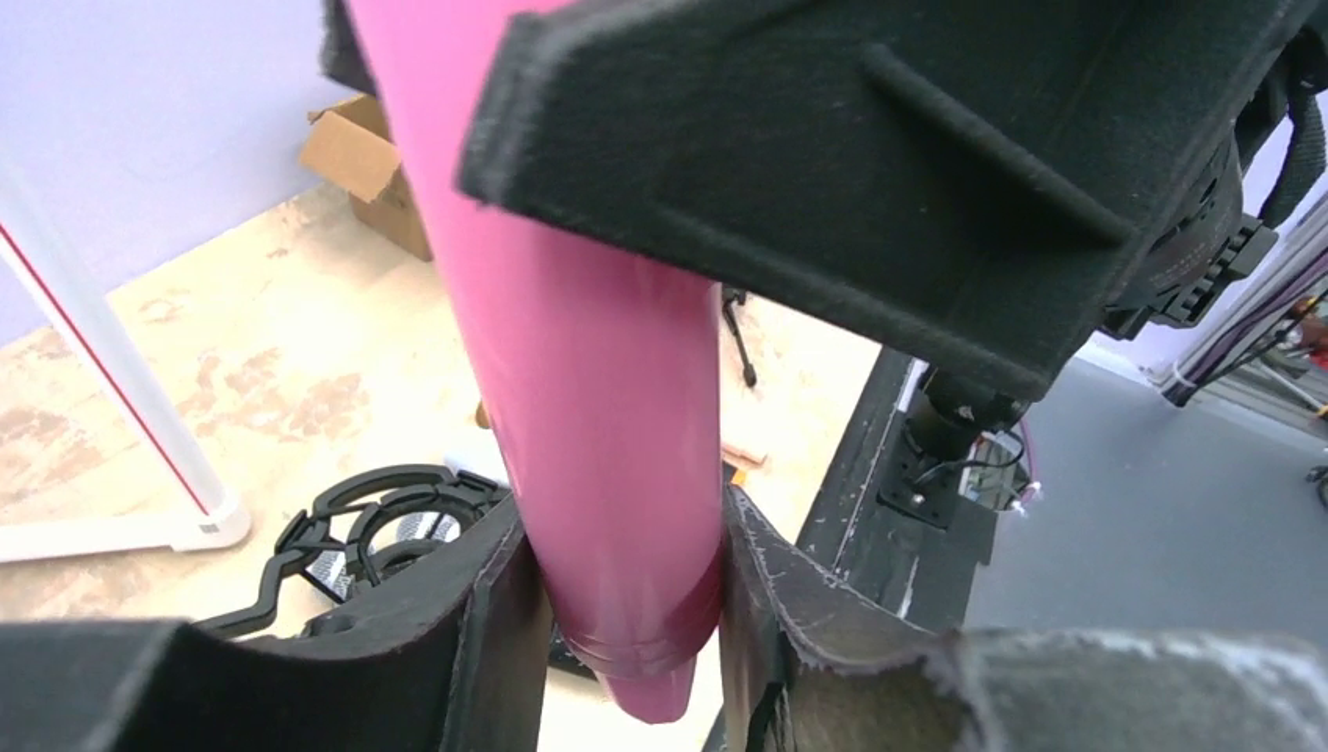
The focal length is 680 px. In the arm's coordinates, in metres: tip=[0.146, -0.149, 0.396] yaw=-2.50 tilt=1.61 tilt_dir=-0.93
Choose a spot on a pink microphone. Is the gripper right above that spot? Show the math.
Pink microphone: pixel (588, 321)
Going straight down, the gripper lands: below the image
Error right in the image ≈ -0.013 m
Error up in the image ≈ -0.034 m (measured in the arm's xy plane; from this camera angle, the point appears above the landing spot)
Image right, in the arm's axes = (cos(yaw), sin(yaw)) = (cos(-2.50), sin(-2.50)) = (-0.801, -0.598)
Image up, in the arm's axes = (-sin(yaw), cos(yaw)) = (0.598, -0.801)
Move = error right × image right + error up × image up = -0.013 × (-0.801, -0.598) + (-0.034) × (0.598, -0.801) = (-0.010, 0.035) m
Goal = tip + move = (0.146, -0.149) + (-0.010, 0.035) = (0.136, -0.114) m
Distance to move = √((-0.010)² + 0.035²) = 0.036 m
Lined up (within 0.02 m)? 0.036 ≥ 0.02, so no
